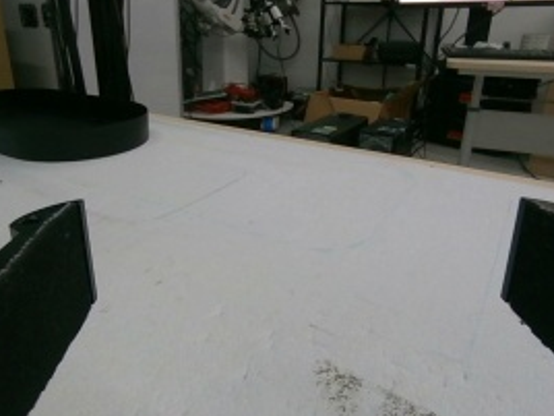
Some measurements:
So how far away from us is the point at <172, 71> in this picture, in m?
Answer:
about 1.860 m
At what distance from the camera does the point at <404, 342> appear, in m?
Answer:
about 0.198 m
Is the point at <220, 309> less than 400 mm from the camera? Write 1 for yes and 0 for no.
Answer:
1
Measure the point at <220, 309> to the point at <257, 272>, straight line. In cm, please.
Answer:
about 3.8 cm
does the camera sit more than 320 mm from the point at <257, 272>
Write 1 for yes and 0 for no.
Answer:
0
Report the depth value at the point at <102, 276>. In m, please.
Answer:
about 0.237 m
